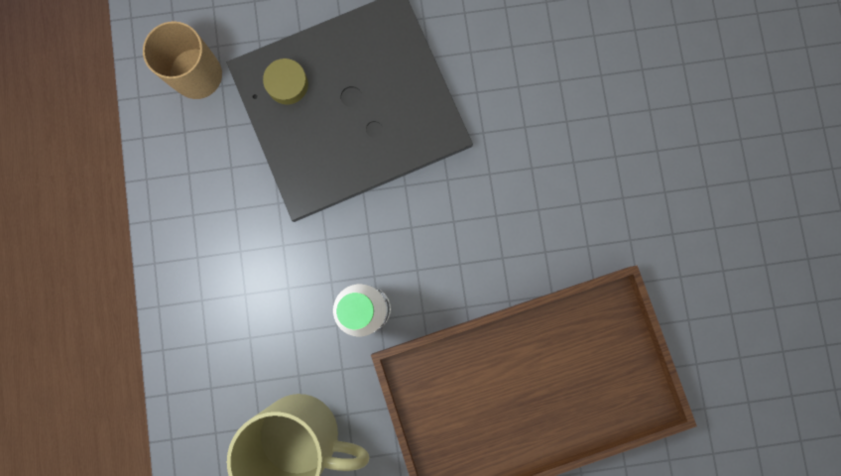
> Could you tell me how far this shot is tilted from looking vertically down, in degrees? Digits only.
6
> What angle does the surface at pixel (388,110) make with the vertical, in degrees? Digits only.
90
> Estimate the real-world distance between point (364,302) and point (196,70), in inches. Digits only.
11
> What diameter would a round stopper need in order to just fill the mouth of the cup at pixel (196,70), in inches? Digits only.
2
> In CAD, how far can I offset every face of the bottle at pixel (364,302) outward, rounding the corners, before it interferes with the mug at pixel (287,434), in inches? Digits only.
3
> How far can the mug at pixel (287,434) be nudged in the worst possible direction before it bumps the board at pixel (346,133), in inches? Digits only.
7
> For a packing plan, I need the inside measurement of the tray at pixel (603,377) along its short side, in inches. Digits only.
6
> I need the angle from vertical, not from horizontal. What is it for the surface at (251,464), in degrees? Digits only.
0
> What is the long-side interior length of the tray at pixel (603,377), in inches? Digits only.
10
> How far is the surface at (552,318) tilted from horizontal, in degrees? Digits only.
0
